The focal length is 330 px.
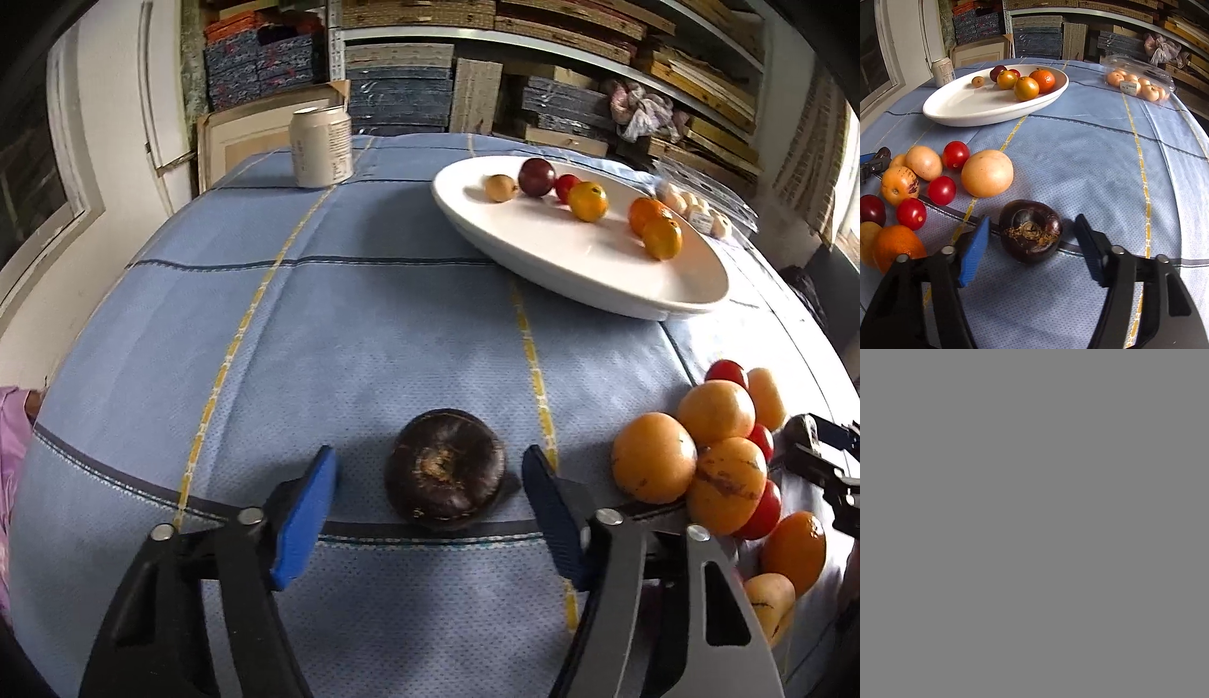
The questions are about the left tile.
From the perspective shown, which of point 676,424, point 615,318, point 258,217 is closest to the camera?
point 676,424

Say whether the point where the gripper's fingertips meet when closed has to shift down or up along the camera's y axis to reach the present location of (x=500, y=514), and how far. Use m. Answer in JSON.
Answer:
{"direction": "down", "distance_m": 0.021}

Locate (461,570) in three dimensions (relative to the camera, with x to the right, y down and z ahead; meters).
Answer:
(0.010, 0.072, 0.100)

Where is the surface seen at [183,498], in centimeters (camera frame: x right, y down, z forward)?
(-10.8, 5.8, 10.5)

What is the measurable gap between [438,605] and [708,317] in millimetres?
278

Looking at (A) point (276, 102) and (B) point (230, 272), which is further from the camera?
(A) point (276, 102)

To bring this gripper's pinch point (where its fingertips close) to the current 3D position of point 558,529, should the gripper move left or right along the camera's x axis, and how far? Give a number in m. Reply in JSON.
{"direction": "right", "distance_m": 0.036}

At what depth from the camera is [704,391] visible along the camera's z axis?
113mm

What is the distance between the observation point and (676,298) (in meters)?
0.197

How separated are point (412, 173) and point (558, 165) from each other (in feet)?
0.546

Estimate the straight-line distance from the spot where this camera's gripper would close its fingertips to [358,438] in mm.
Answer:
31

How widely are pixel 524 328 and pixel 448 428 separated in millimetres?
87

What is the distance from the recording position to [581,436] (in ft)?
0.445

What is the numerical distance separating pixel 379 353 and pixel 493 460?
0.263 ft

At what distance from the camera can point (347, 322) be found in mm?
173

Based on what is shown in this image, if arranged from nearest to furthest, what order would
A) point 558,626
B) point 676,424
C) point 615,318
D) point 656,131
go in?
1. point 558,626
2. point 676,424
3. point 615,318
4. point 656,131

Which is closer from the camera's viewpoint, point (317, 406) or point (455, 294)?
point (317, 406)

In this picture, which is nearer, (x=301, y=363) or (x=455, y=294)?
(x=301, y=363)

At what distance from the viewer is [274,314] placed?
176 mm

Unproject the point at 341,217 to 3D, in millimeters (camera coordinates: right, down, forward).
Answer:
(-76, -125, 252)

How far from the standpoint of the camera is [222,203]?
279 mm

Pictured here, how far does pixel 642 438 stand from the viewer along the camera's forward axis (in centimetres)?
10.8

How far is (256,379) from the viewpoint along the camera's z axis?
5.80 inches

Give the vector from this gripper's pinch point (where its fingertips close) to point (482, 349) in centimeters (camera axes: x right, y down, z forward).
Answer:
(2.6, -4.3, 3.4)

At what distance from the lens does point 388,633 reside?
8.4 cm

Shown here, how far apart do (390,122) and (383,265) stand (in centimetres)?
120.2
